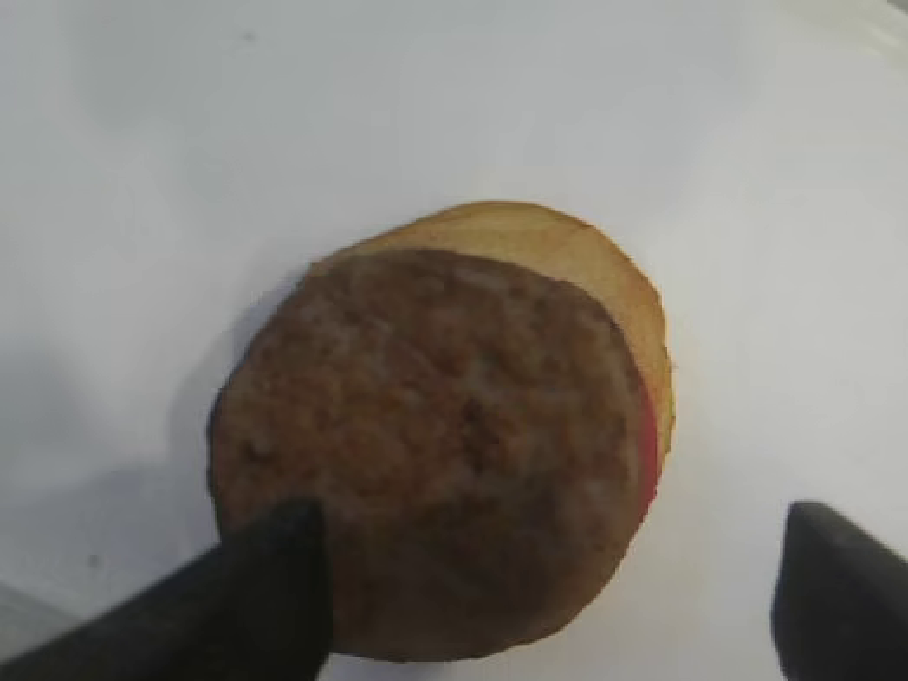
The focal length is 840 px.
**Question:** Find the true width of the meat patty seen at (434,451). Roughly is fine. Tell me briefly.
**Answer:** It measures about 9cm.

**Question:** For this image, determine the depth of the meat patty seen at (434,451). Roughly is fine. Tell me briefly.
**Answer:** About 17cm from the camera.

